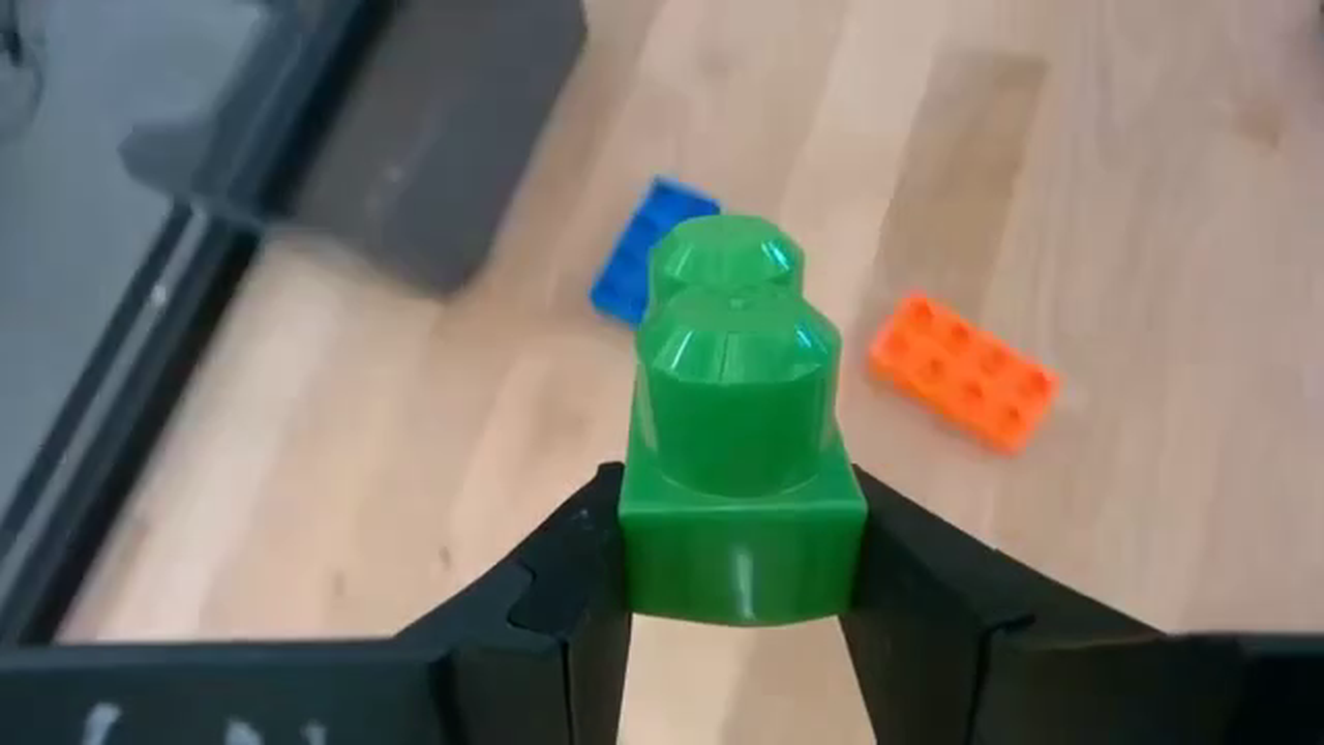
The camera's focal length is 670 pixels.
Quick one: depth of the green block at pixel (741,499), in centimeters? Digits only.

8.6

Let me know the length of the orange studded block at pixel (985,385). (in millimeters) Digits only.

64

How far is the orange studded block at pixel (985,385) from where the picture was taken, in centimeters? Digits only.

24.5

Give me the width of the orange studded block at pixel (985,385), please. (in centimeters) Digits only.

3.3

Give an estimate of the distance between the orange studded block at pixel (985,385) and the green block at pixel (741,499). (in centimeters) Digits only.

19.3

